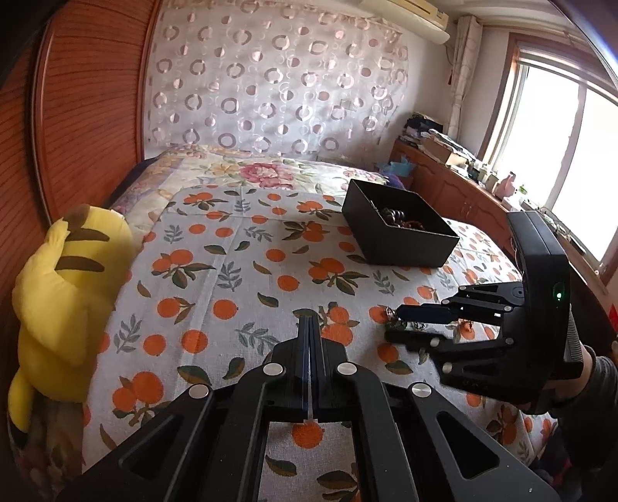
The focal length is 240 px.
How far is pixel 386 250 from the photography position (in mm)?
262

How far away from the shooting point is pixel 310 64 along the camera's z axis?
146.1 cm

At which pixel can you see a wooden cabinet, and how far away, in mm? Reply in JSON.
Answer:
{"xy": [455, 189], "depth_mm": 1442}

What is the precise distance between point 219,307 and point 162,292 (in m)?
0.06

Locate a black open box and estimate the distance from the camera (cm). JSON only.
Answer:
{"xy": [399, 239], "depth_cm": 25.4}

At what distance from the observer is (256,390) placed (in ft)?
0.22

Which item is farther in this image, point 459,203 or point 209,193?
point 459,203

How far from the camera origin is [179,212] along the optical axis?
278mm

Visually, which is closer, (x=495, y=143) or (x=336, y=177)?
(x=336, y=177)

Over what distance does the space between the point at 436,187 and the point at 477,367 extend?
188.2cm

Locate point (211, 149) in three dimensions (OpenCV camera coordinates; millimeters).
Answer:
(-555, -651, 1172)

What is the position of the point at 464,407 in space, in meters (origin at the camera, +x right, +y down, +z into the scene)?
(0.141, 0.131, 0.151)

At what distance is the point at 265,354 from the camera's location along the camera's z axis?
16.7 cm

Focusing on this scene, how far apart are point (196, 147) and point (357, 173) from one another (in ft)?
3.25

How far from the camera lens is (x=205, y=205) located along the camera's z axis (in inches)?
11.95

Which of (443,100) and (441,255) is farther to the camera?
(443,100)

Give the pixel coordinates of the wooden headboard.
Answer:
(89, 112)

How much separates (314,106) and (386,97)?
686 mm

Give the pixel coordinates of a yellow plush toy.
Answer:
[62, 294]

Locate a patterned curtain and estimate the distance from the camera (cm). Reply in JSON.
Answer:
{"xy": [270, 85], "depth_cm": 153.8}

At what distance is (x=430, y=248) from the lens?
0.893 ft

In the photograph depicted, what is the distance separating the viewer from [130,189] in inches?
26.11
